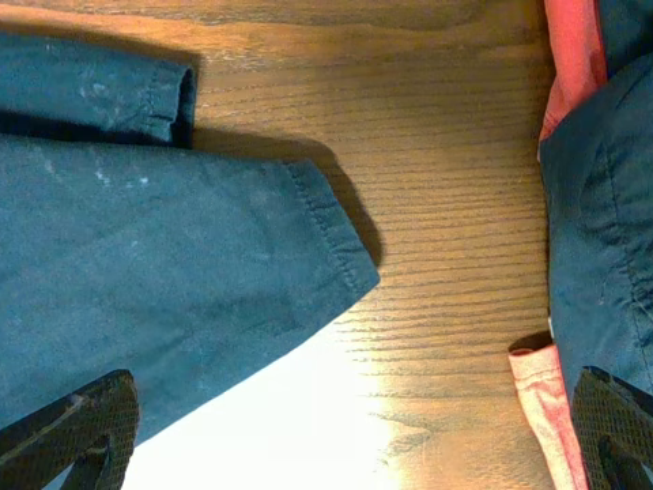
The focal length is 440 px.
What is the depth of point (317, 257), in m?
0.201
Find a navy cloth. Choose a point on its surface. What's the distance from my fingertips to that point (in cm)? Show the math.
Where the fingertips would meet: pixel (350, 405), depth ~ 9.5 cm
Navy cloth: pixel (154, 260), depth ~ 19.9 cm
Ahead = object depth - fingertip depth = 19.9 - 9.5 = 10.4 cm
Right of the fingertips ~ -8.9 cm
Down from the fingertips ~ -2.7 cm
Distance = sqrt(ahead**2 + right**2 + down**2) = sqrt(10.4**2 + (-8.9)**2 + (-2.7)**2) = 14.0 cm
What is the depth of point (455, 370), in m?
0.218
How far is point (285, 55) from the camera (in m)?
0.196
